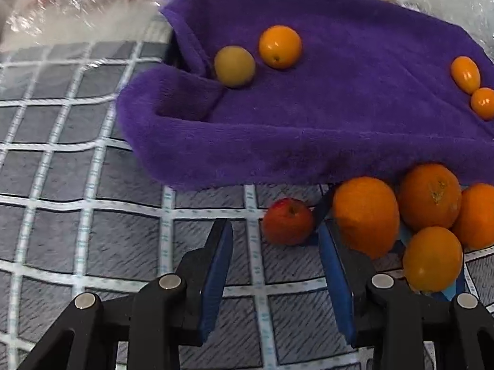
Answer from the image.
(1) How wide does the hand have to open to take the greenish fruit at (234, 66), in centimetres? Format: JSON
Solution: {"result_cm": 2.7}
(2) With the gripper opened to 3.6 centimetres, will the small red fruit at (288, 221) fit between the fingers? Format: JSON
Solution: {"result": true}
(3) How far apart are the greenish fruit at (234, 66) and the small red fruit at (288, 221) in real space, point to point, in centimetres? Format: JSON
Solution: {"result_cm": 10.2}
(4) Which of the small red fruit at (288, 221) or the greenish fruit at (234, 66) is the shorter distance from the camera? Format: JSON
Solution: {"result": "small red fruit"}
